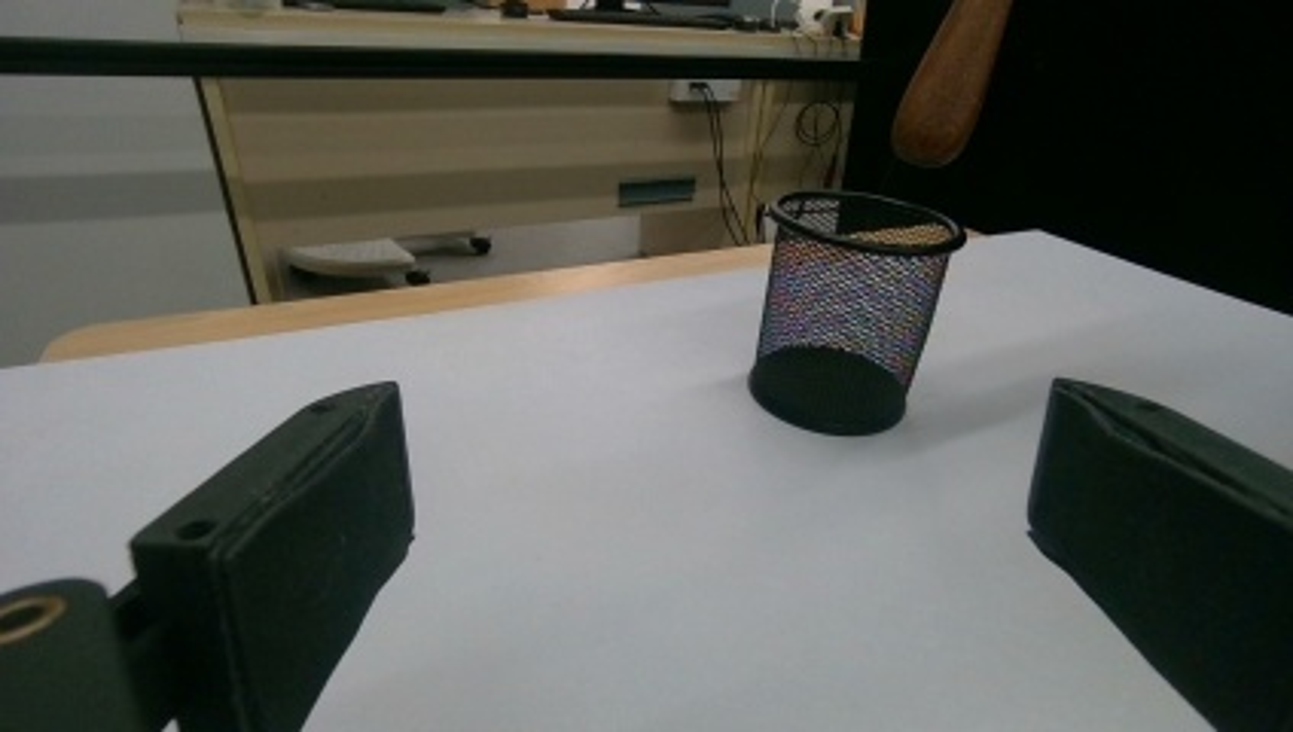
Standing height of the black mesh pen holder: 9.7 centimetres.
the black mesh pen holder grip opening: 7.7 centimetres.
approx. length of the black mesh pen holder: 12.3 centimetres.
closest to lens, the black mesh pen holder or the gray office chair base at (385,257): The black mesh pen holder.
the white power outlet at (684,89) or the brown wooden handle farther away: The white power outlet.
